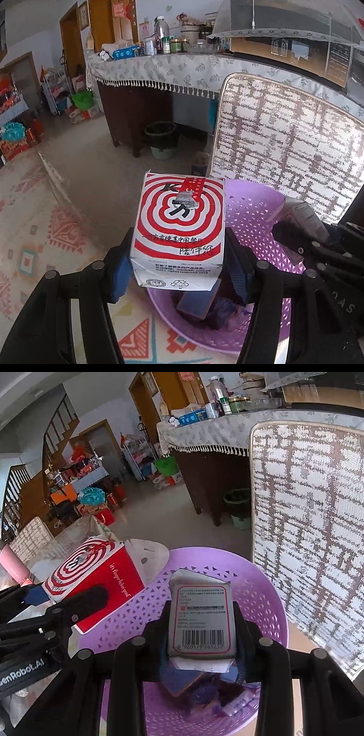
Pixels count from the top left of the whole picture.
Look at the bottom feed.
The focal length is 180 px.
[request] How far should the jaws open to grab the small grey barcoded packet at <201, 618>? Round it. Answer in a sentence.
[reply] The true width of the small grey barcoded packet at <201, 618> is 0.03 meters.
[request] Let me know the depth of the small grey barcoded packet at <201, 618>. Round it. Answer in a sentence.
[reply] Looking through the camera, the small grey barcoded packet at <201, 618> is about 0.09 meters away.
